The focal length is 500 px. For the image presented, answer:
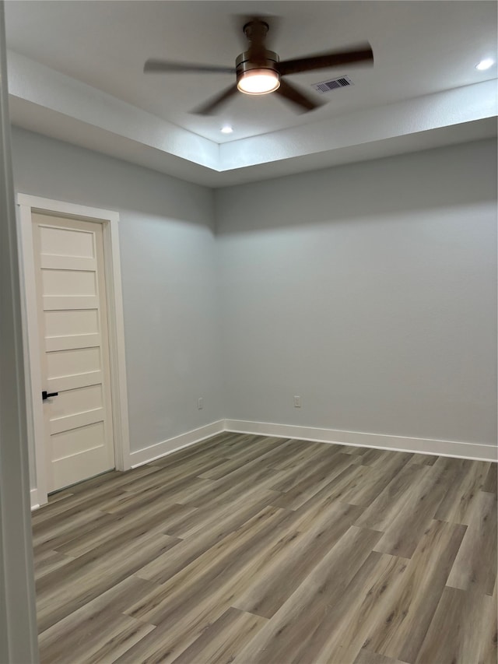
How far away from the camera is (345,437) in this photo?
5.07 metres

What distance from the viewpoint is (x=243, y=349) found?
5676mm

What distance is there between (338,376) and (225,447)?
1373mm

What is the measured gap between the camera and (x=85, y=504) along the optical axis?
12.2ft

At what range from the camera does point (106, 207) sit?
4.32 m

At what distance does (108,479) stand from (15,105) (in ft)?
9.63

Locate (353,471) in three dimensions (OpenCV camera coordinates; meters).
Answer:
(0.89, 1.18, 4.22)

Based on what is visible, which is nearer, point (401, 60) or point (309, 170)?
point (401, 60)

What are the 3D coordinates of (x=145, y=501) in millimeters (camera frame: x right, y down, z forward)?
(-777, 1279, 3738)

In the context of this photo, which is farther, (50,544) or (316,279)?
(316,279)

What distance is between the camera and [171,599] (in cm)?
246

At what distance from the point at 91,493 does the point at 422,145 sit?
4.08m

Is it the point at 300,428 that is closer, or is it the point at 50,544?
the point at 50,544

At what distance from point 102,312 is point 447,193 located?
3.27m

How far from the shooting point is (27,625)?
0.68 m

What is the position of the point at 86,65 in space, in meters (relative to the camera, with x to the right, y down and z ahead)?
(-1.06, -1.74, 3.24)

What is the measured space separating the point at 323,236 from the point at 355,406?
5.81 feet

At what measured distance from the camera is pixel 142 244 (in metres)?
4.70

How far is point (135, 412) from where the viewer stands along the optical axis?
4.59 m

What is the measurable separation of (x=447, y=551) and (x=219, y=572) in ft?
4.26

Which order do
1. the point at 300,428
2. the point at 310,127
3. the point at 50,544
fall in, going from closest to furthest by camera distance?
the point at 50,544 < the point at 310,127 < the point at 300,428

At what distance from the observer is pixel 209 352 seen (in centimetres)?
561

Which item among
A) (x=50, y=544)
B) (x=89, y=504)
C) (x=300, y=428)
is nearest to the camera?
(x=50, y=544)
